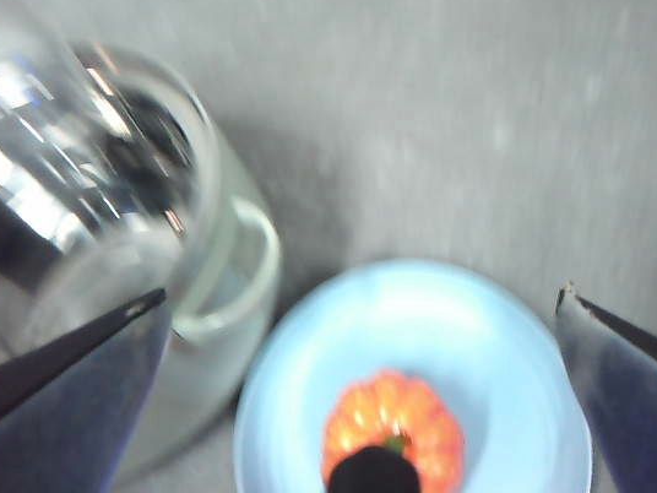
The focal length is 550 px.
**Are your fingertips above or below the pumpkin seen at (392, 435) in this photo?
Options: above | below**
above

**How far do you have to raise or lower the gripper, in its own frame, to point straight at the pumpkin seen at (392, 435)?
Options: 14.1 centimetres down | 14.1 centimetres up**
14.1 centimetres down

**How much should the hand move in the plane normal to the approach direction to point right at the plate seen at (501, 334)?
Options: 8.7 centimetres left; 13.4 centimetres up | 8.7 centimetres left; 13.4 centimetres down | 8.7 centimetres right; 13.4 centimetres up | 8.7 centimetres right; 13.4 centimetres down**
8.7 centimetres right; 13.4 centimetres down

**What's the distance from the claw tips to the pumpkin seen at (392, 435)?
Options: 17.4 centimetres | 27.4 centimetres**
17.4 centimetres

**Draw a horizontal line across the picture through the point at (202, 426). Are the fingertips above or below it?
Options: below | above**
above

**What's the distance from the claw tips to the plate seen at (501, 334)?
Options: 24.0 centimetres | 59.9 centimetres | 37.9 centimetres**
24.0 centimetres

